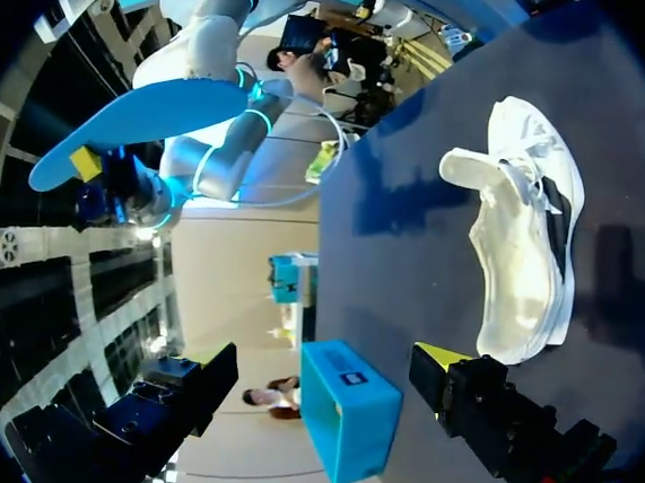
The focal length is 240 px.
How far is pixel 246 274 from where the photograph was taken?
2.344 metres

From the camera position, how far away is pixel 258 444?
1523 mm

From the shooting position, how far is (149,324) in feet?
15.273

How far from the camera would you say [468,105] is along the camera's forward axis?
287mm

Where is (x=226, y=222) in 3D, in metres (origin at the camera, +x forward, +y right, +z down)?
(2.178, -0.926, -0.188)

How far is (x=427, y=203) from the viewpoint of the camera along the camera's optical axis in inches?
15.84

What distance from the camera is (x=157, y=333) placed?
4906 millimetres

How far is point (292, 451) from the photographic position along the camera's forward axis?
58.89 inches

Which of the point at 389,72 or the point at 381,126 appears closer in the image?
the point at 381,126

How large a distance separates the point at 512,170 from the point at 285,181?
2151 mm

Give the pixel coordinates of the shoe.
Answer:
(526, 244)

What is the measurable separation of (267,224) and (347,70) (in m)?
1.611

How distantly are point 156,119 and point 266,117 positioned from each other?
0.407 metres

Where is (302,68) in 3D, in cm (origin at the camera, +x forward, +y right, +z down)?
(158.1, -17.0, -142.8)

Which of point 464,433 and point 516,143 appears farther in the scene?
point 516,143

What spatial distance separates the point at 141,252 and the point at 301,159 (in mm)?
5052

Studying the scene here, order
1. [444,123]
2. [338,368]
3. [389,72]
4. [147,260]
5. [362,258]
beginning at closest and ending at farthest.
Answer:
1. [444,123]
2. [338,368]
3. [362,258]
4. [389,72]
5. [147,260]

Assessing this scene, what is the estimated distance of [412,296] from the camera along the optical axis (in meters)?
0.428
